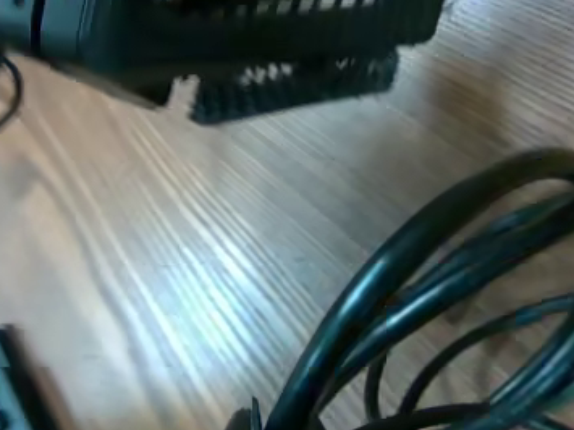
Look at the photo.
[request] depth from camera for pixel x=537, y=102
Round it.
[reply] The camera is 23 cm from pixel x=537, y=102.
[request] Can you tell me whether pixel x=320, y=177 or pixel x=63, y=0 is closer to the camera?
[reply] Pixel x=63, y=0 is closer.
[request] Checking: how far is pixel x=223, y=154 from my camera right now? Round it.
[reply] Roughly 33 cm.
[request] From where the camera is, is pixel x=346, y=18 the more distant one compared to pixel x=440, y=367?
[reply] No
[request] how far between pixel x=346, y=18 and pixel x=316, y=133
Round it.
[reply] approx 16 cm
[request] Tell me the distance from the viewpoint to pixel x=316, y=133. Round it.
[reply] Around 29 cm.
